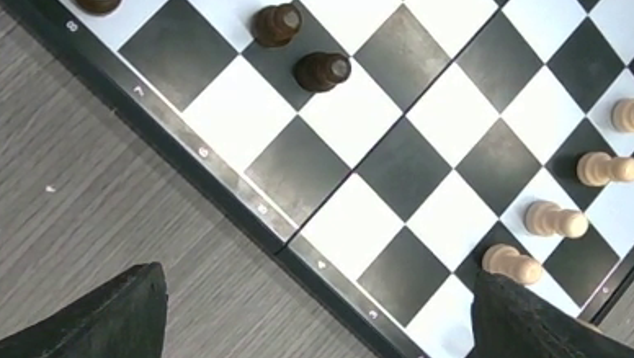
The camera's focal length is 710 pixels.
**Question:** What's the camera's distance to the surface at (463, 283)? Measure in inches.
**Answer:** 12.0 in.

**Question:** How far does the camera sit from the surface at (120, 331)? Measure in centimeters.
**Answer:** 11.9 cm.

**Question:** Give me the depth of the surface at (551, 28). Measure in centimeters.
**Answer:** 30.9 cm.

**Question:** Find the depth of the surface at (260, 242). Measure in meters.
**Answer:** 0.277 m.

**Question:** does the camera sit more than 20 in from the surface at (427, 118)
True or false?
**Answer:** False.

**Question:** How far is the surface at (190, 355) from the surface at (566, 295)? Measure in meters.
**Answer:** 0.170 m.

